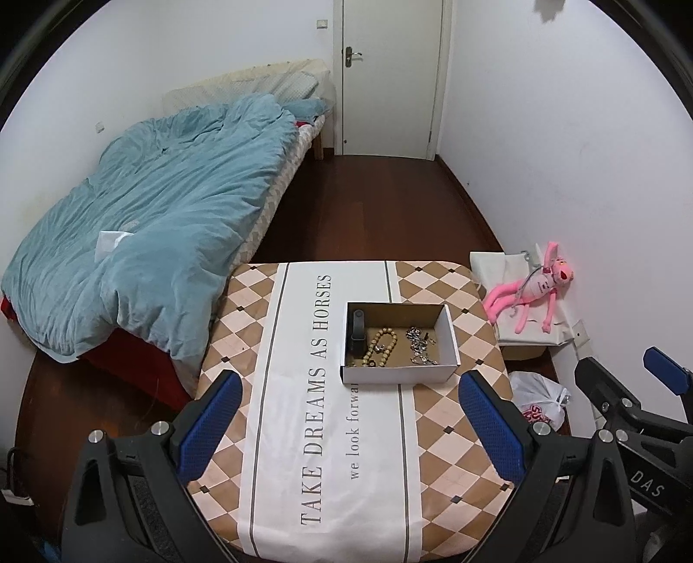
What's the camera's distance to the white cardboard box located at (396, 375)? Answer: Depth: 0.390 m.
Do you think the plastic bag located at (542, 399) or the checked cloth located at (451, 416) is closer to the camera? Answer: The checked cloth is closer.
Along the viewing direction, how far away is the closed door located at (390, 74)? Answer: The closed door located at (390, 74) sits about 1.586 m away.
